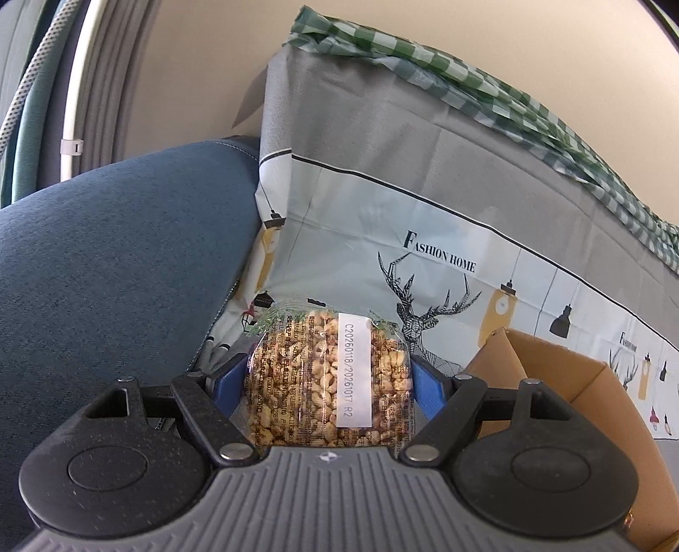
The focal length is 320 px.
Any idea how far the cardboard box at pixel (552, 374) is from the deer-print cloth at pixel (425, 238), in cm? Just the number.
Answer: 29.1
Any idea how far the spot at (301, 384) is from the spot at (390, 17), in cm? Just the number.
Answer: 71.1
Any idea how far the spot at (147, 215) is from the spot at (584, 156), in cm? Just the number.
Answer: 69.8
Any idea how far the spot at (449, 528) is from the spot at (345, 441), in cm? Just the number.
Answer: 6.9
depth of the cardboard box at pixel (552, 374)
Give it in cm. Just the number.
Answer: 35.8
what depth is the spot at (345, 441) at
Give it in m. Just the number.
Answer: 0.105
